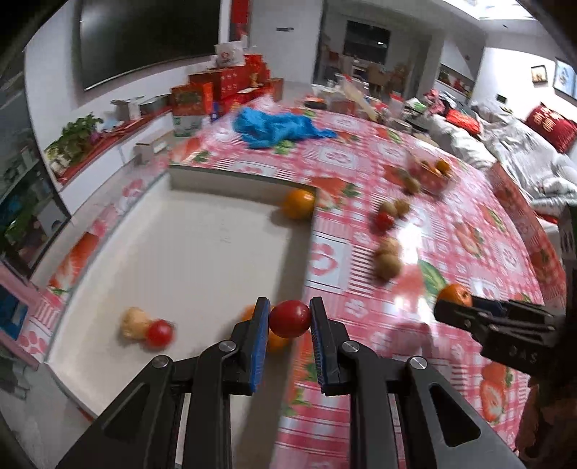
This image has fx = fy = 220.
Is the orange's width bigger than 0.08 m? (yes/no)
no

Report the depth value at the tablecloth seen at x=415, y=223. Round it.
0.29 m

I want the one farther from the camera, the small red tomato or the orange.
the orange

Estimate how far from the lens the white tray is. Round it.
0.21 m

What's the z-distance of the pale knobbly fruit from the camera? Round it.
0.14 m

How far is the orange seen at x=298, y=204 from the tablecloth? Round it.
0.18 m

